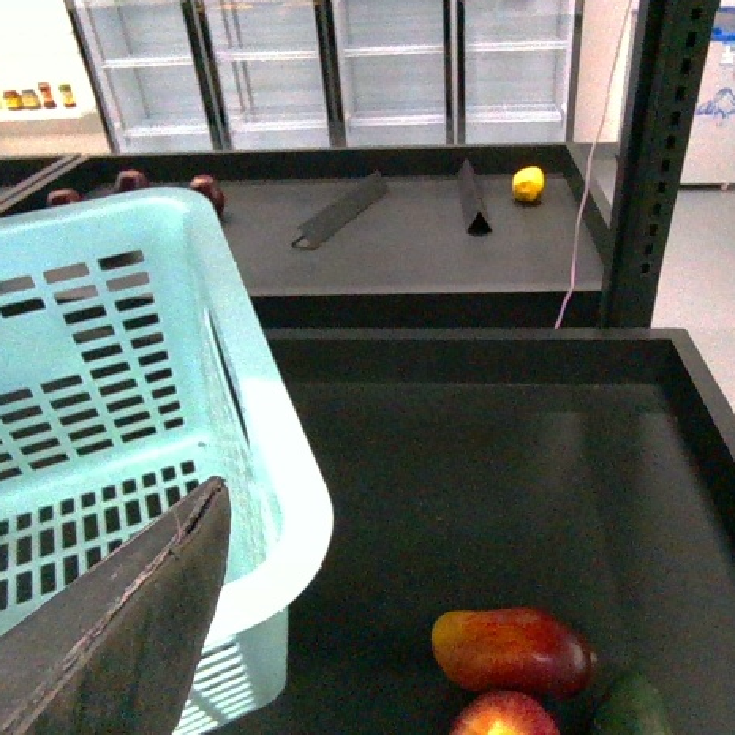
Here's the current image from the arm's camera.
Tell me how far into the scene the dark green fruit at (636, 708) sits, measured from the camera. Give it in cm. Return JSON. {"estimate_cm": 42.3}
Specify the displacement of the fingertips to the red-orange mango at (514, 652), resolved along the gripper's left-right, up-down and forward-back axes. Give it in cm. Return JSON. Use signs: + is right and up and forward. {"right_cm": 4.9, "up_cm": -34.9, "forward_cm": 22.0}
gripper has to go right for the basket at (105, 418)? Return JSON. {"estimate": false}
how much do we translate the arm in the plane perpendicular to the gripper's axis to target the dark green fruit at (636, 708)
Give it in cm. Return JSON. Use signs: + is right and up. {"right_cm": 12.7, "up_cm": -34.5}
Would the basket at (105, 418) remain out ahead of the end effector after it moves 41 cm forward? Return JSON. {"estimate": false}
